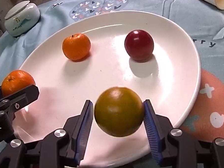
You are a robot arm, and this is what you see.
[request] How much is the width of the plum at pixel 139,45? [inches] Leave out the unit.
[reply] 1.5
[request] I'm trying to figure out if the mandarin at pixel 76,47 or the greenish-orange fruit at pixel 119,111 is closer to the camera. Which?
[reply] greenish-orange fruit
[request] please estimate depth for the plum at pixel 139,45
[inches] Leave out the unit.
[reply] 7.3
